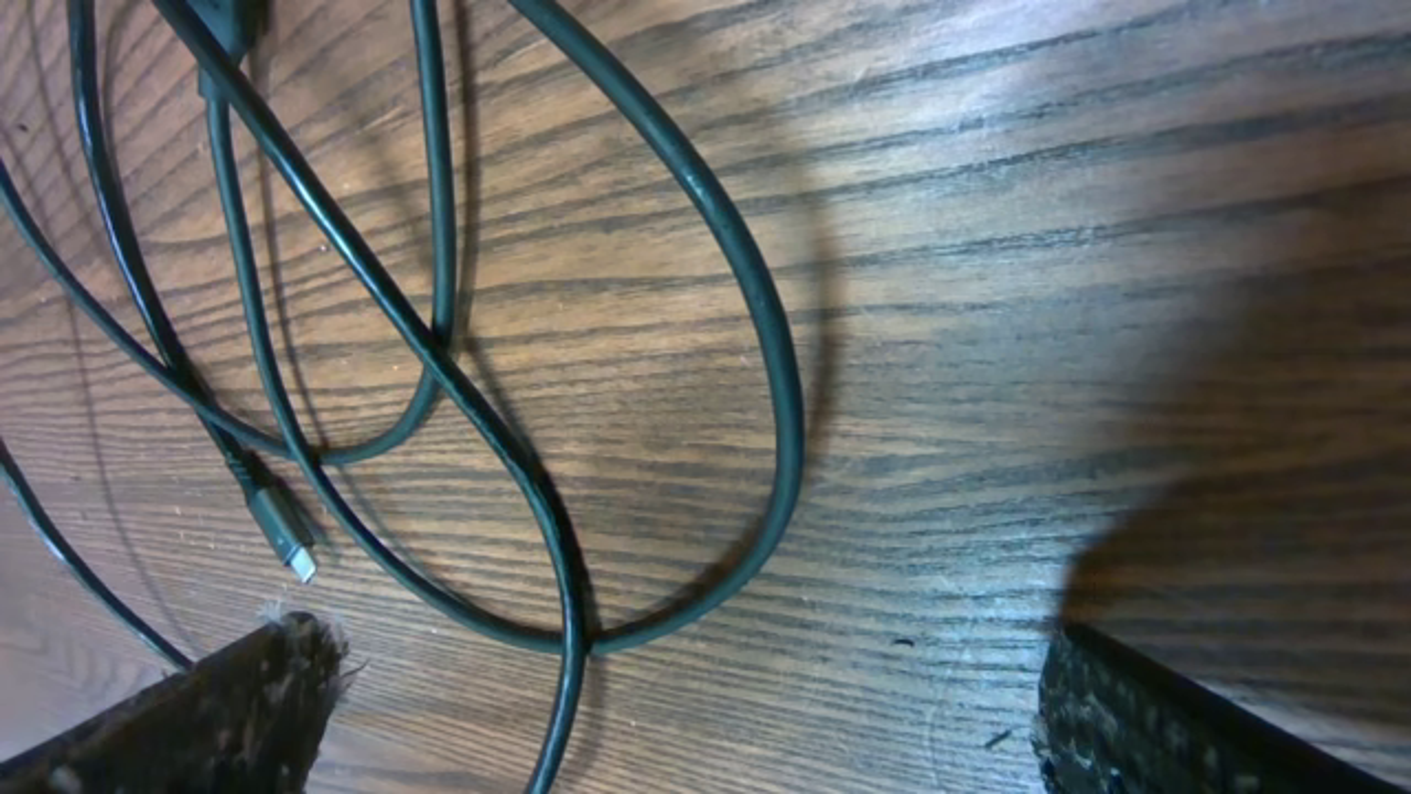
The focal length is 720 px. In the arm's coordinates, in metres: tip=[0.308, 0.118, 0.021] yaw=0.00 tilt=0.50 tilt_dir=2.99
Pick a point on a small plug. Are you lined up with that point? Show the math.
Small plug: pixel (276, 514)
Where the gripper would land: (779, 554)
Error right in the image ≈ -0.148 m
Error up in the image ≈ -0.035 m, ignoring height (the point only appears above the landing spot because of the viewpoint)
Image right, in the arm's axes = (cos(yaw), sin(yaw)) = (cos(0.00), sin(0.00)) = (1.000, 0.000)
Image up, in the arm's axes = (-sin(yaw), cos(yaw)) = (0.000, 1.000)
Move = error right · image right + error up · image up = -0.148 · (1.000, 0.000) + (-0.035) · (0.000, 1.000) = (-0.148, -0.035) m
New position = tip + move = (0.308, 0.118) + (-0.148, -0.035) = (0.160, 0.083) m
Distance to move = √((-0.148)² + (-0.035)²) = 0.152 m
Lined up (within 0.02 m)? 0.152 ≥ 0.02, so no
